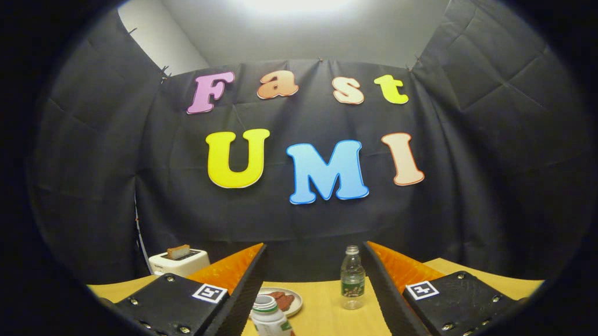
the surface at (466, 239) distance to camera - 0.536 meters
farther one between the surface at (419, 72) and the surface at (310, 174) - The surface at (419, 72)
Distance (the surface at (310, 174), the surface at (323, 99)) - 0.374 meters
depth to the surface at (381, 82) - 0.781 meters
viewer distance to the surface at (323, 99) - 0.756 meters
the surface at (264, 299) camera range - 0.336 meters
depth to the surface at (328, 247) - 0.621 meters
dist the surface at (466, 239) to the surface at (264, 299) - 0.845 meters
